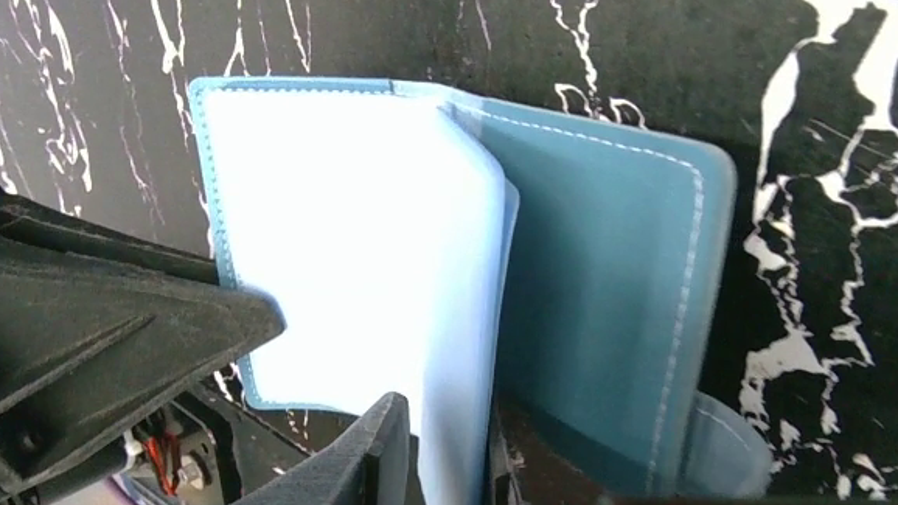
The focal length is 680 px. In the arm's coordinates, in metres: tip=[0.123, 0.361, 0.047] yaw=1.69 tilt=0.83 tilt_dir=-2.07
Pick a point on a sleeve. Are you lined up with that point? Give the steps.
Sleeve: pixel (345, 243)
Going straight down, the gripper lands at: (447, 403)
Offset right in the image ≈ -0.047 m
Offset up in the image ≈ 0.025 m
Image right, in the arm's axes = (cos(yaw), sin(yaw)) = (cos(1.69), sin(1.69)) = (-0.119, 0.993)
Image up, in the arm's axes = (-sin(yaw), cos(yaw)) = (-0.993, -0.119)
Move = offset right × image right + offset up × image up = -0.047 × (-0.119, 0.993) + 0.025 × (-0.993, -0.119) = (-0.019, -0.050) m
New position = tip + move = (0.123, 0.361) + (-0.019, -0.050) = (0.104, 0.311) m
Length of the move = √((-0.019)² + (-0.050)²) = 0.053 m
Lined up (within 0.02 m)? 0.053 ≥ 0.02, so no
